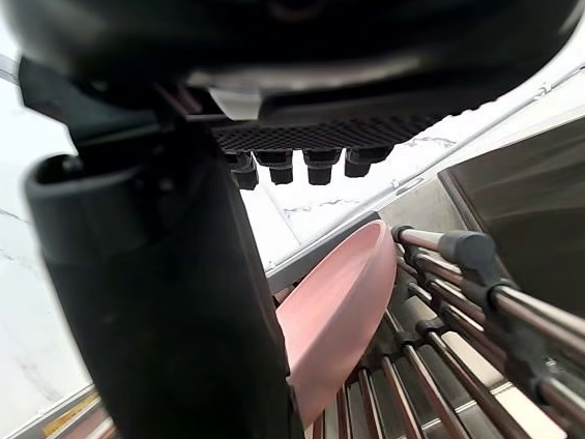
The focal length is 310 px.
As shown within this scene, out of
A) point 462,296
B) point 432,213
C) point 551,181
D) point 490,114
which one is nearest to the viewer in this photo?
point 462,296

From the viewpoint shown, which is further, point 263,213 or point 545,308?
point 263,213

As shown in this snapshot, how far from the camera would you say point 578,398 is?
68mm

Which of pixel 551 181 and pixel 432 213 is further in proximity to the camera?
pixel 432 213

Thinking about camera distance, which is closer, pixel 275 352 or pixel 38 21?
pixel 38 21

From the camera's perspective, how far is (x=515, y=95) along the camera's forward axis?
410 millimetres

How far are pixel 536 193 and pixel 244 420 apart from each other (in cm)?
23.7

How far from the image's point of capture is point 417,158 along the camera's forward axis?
1.411ft

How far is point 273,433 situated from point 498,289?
0.243 feet

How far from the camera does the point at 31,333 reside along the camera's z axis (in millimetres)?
498

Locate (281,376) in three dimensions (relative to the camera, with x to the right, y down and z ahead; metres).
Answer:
(-0.003, 0.036, 0.071)

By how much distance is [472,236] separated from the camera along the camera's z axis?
104 mm

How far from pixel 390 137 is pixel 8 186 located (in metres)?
0.632

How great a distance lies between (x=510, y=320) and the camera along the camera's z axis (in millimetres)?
86

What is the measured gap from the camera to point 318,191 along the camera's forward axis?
1.472 feet

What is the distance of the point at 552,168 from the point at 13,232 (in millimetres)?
678

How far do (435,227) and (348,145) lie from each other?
231 millimetres

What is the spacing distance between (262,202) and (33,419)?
413 mm

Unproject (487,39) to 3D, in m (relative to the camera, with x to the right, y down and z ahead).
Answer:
(0.027, -0.025, 0.045)

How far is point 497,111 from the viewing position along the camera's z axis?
414mm

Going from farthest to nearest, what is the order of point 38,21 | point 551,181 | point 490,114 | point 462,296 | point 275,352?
point 490,114 > point 551,181 > point 462,296 > point 275,352 > point 38,21

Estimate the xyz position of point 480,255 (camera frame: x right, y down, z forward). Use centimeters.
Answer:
(6.2, 1.2, 10.1)

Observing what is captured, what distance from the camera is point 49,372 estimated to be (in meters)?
0.495
